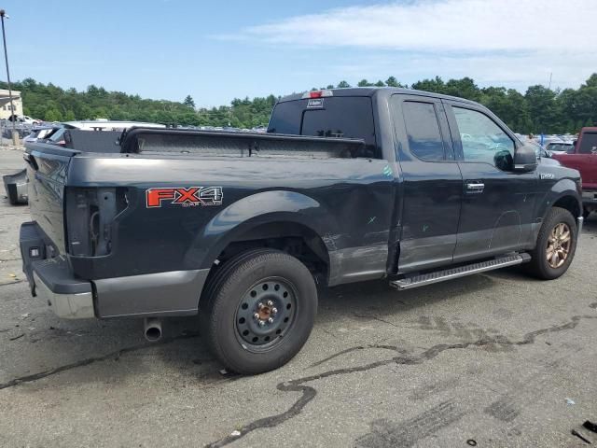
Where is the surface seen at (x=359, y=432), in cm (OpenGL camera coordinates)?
(34, -115, -275)

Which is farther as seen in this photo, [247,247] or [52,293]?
[247,247]

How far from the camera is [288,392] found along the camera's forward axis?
3170mm

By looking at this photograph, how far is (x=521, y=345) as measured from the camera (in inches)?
157

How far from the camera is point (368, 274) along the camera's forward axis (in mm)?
3971

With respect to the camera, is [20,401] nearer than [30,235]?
Yes

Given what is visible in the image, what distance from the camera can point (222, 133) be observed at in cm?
322

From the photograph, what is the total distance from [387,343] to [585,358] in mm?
1484

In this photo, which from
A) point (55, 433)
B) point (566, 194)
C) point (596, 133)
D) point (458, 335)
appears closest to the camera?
point (55, 433)

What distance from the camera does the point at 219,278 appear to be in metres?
3.16

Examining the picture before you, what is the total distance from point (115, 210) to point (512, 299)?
4163mm

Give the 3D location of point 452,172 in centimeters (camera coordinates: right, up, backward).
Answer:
(136, 46, -439)

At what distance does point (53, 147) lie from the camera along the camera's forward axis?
10.3 ft

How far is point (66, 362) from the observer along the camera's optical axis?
11.4 ft

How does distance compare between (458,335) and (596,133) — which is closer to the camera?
(458,335)

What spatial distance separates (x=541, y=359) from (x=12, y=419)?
3.56 m

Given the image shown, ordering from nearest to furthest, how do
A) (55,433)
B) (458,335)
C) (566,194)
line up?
1. (55,433)
2. (458,335)
3. (566,194)

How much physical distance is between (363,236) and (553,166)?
3034 millimetres

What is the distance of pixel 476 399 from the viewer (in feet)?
10.3

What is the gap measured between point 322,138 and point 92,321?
2467 millimetres

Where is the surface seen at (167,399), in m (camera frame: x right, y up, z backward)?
(-0.80, -1.07, -3.05)

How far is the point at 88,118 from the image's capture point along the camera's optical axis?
262 feet

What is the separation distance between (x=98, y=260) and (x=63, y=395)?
97 cm
